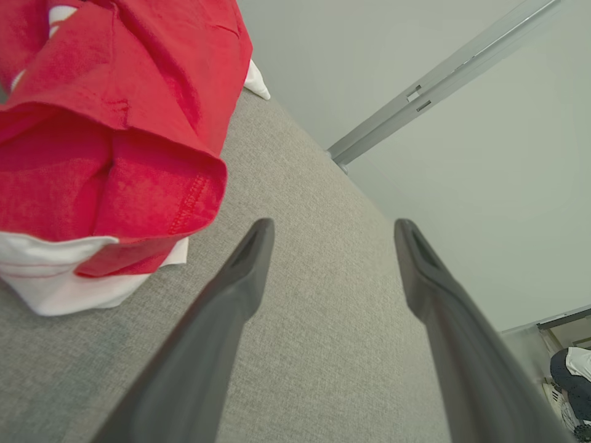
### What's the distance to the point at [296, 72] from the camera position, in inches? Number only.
26

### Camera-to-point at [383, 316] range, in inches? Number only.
12

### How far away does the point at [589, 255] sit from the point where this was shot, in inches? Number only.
32

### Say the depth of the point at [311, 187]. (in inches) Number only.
13

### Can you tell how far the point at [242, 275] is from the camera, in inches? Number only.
3

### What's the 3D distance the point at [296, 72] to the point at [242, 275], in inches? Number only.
26

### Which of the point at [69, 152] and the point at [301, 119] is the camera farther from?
point at [301, 119]

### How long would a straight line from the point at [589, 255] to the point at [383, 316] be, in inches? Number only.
37

